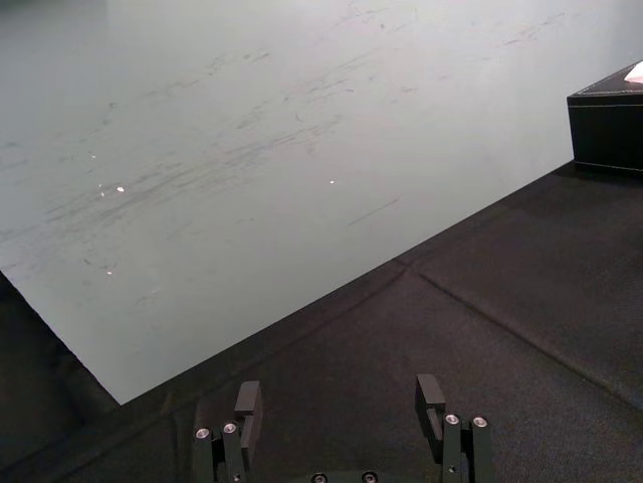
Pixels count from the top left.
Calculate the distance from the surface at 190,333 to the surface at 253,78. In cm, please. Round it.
43 centimetres
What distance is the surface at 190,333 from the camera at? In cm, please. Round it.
69 centimetres
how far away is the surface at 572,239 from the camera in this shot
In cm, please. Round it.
42 centimetres
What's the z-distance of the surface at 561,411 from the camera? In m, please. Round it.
0.26 metres
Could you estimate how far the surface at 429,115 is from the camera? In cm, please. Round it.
71 centimetres
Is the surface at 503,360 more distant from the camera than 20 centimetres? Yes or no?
yes
